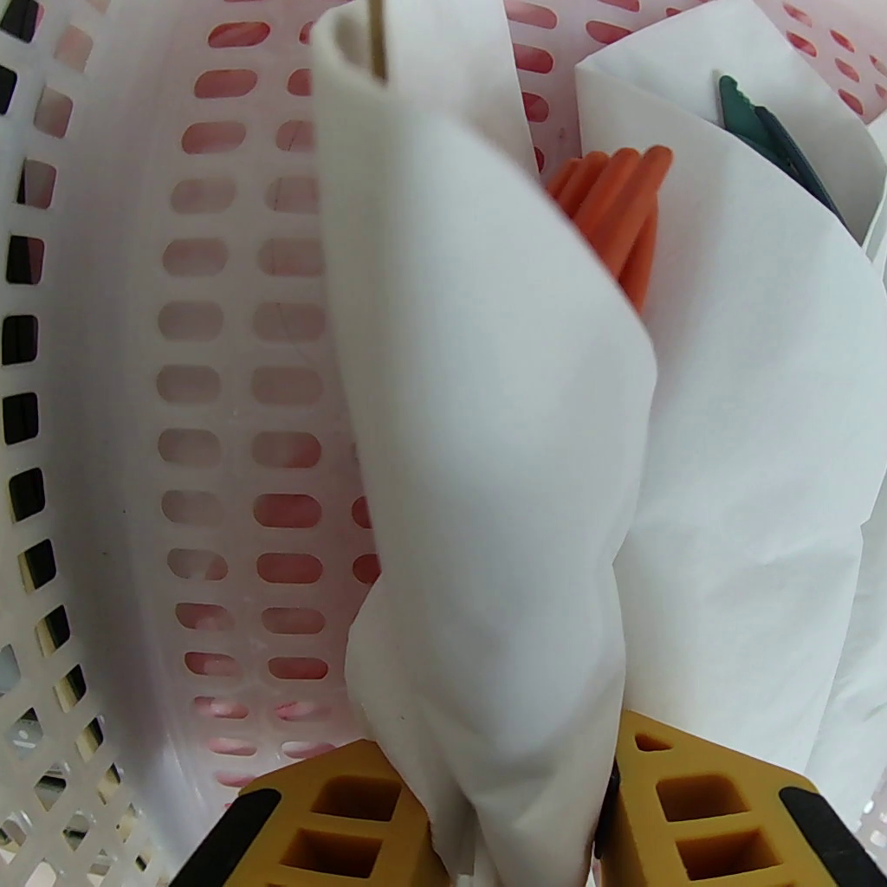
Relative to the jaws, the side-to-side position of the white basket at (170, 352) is five centimetres left.
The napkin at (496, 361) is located seven centimetres from the end effector's fingertips.
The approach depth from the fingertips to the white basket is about one centimetre.
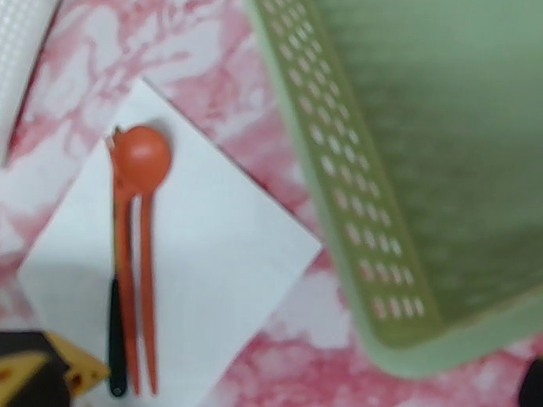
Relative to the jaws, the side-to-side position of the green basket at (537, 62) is twelve centimetres right.
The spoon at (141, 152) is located twenty-seven centimetres from the end effector's fingertips.
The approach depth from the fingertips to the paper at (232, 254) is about eighteen centimetres.
